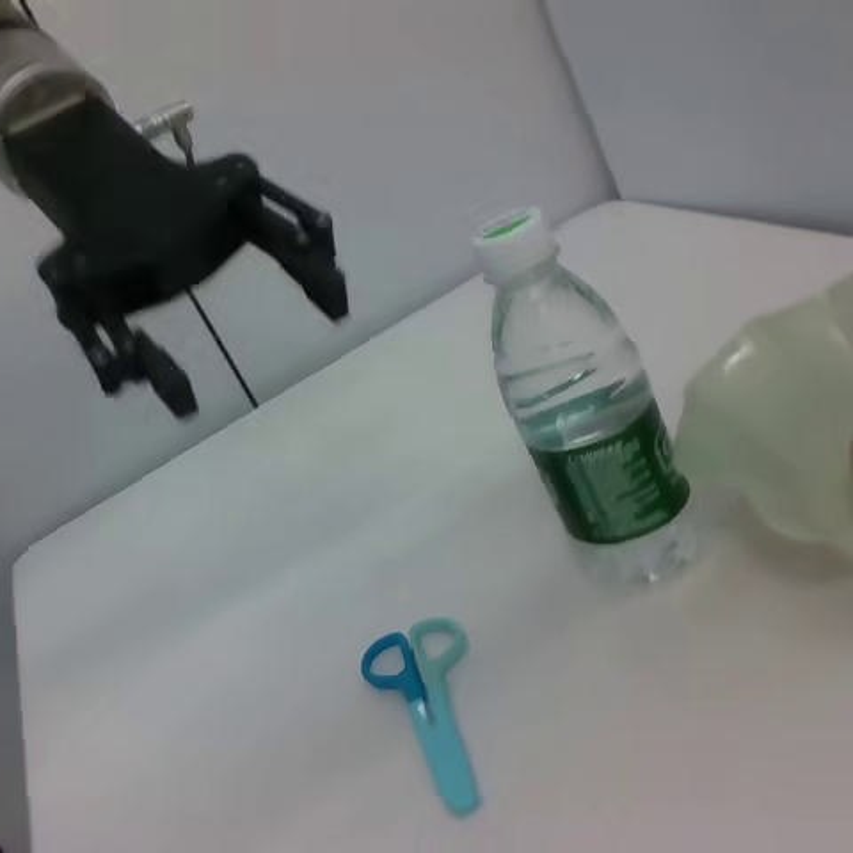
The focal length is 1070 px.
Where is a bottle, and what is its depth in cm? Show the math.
Pixel: (574, 386)
Edges: (509, 213), (650, 584)
Apparent size = √((650 − 509)² + (584 − 213)²) = 397 px
Physical size ≈ 17.9 cm
Distance = focal length × physical size ÷ apparent size = 1070 × 17.9 ÷ 397 = 48.2 cm
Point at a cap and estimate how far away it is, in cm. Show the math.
Pixel: (516, 240)
Edges: (480, 259), (547, 227)
Apparent size = √((547 − 480)² + (259 − 227)²) = 74 px
Physical size ≈ 2.9 cm
Distance = focal length × physical size ÷ apparent size = 1070 × 2.9 ÷ 74 = 41.9 cm
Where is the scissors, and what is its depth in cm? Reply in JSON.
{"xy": [420, 683], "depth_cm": 49.6}
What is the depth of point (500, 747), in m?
0.449
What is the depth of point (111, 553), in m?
0.792
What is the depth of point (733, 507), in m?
0.507
